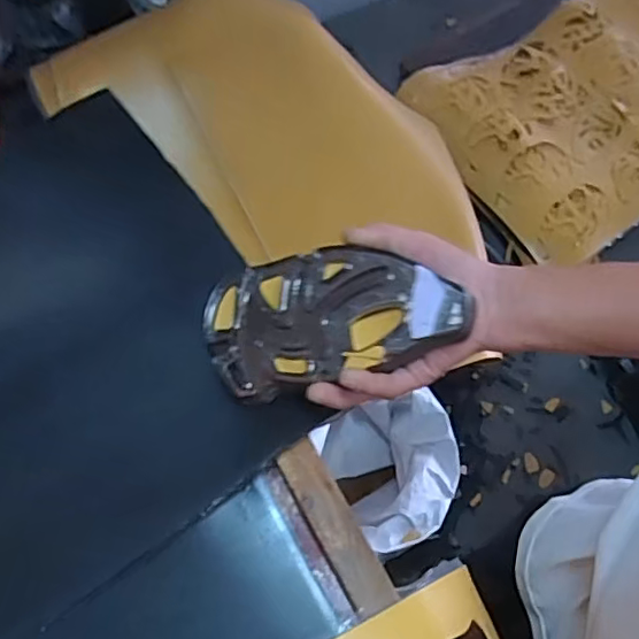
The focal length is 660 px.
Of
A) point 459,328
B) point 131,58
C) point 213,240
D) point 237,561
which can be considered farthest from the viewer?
point 131,58

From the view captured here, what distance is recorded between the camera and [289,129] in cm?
146.6

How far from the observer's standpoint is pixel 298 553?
50.1cm

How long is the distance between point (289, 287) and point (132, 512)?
0.724 feet

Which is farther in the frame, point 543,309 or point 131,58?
point 131,58

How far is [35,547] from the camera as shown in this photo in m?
0.518

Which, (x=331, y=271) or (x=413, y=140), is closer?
(x=331, y=271)

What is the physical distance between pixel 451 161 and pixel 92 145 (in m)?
1.043

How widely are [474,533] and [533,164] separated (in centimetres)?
85.9

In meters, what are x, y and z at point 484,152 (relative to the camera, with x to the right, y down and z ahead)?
(0.388, -0.369, 1.586)

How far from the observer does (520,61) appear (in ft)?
5.784

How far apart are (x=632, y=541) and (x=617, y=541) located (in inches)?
0.89

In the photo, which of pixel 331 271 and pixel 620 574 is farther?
pixel 331 271

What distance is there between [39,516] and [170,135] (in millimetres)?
1056

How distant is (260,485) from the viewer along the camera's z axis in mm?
519

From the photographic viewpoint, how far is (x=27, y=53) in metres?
1.885

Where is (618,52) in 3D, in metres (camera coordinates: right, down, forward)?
(0.759, -0.650, 1.739)

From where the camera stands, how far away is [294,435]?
53.0 centimetres

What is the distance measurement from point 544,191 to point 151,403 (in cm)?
122.9

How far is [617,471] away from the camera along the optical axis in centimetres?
139.9

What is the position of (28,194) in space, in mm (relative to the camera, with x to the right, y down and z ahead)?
(-260, -104, 663)

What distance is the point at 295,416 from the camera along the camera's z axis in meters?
0.543

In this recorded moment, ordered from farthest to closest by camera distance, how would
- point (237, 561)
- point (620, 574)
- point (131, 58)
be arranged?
1. point (131, 58)
2. point (237, 561)
3. point (620, 574)
